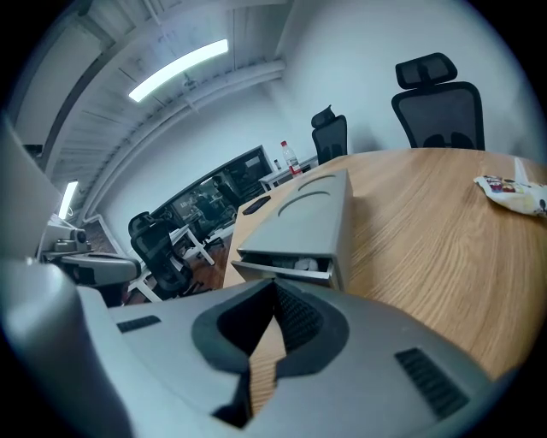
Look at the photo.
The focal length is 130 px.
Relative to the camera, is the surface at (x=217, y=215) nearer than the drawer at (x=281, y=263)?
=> No.
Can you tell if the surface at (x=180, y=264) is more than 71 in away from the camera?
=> No.
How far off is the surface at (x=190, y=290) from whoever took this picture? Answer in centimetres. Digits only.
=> 134.1
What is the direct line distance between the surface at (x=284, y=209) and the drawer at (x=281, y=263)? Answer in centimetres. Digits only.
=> 10.5
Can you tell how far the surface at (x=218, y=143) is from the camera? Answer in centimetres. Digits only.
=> 223.0
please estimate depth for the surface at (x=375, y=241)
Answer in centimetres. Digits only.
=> 14.5
